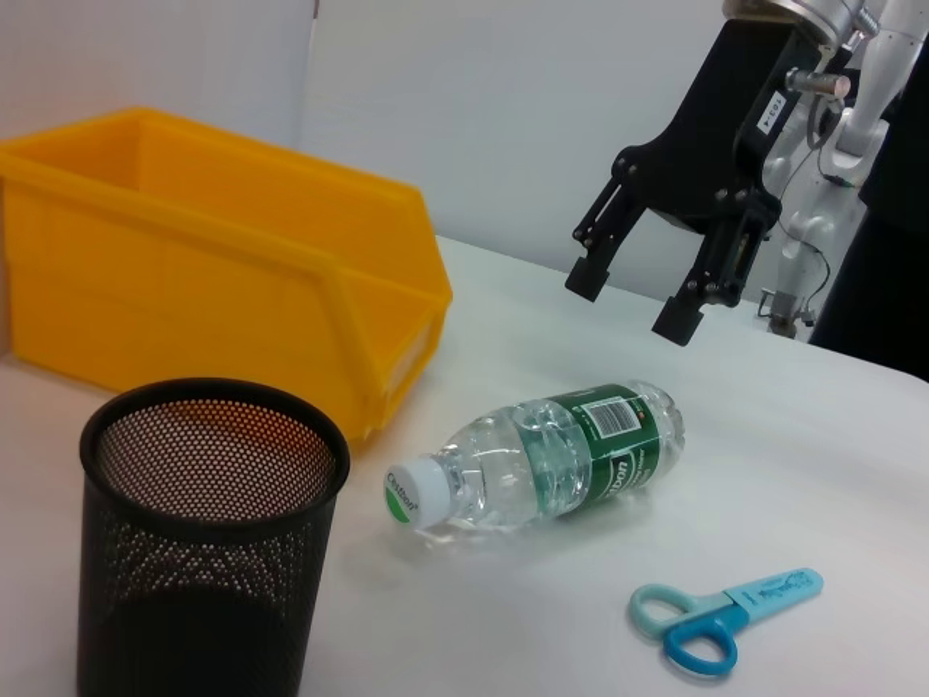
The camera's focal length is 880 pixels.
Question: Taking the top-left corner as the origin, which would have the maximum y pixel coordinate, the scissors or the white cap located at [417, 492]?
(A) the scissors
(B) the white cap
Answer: A

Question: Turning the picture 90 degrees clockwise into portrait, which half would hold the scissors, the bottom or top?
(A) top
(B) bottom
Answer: B

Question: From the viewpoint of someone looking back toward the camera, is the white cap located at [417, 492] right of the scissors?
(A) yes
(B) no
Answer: A

